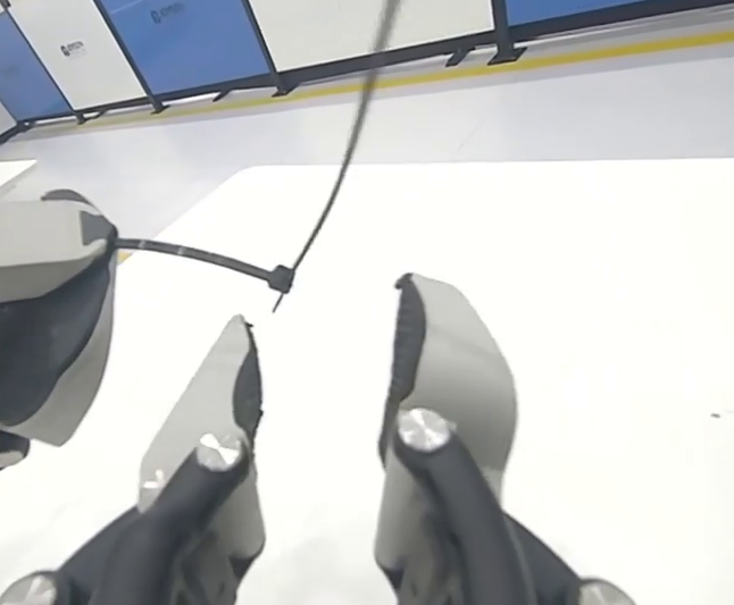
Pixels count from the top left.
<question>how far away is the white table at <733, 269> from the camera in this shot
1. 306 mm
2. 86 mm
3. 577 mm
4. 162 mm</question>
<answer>1</answer>
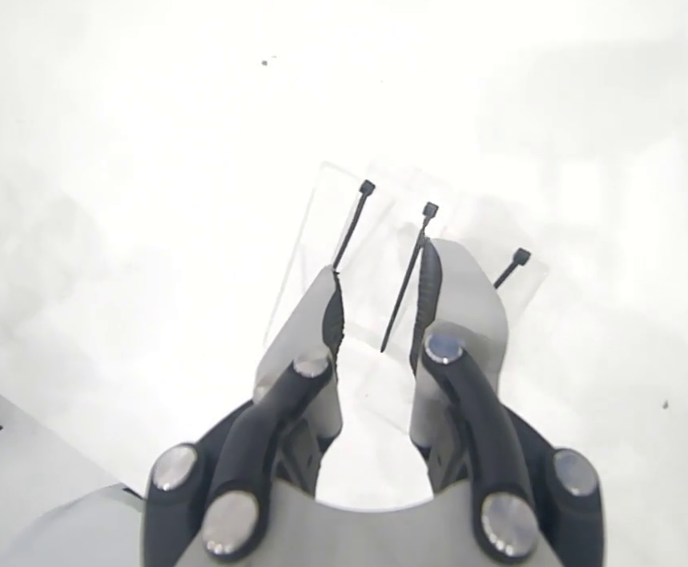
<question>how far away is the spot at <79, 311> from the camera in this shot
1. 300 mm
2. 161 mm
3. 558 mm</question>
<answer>1</answer>
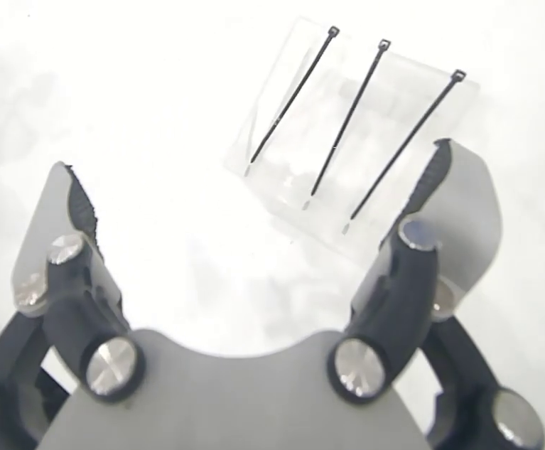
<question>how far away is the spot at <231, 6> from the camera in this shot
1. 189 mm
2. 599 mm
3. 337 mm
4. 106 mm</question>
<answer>1</answer>
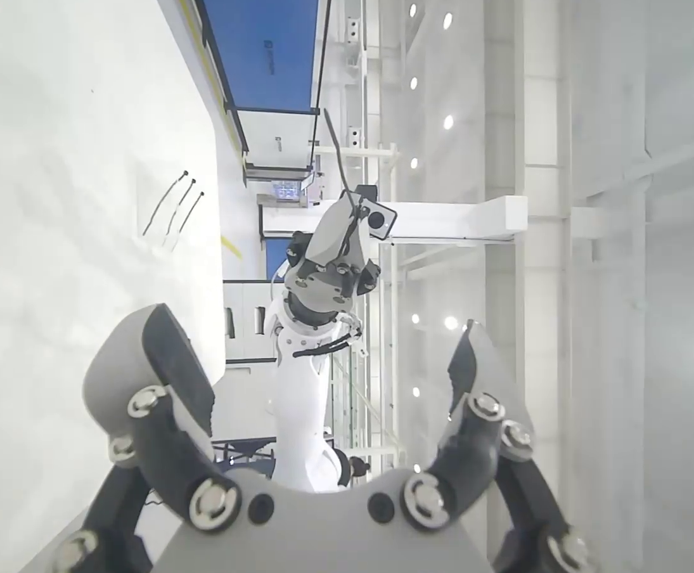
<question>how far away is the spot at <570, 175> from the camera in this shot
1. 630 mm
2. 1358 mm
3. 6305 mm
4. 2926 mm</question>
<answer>4</answer>
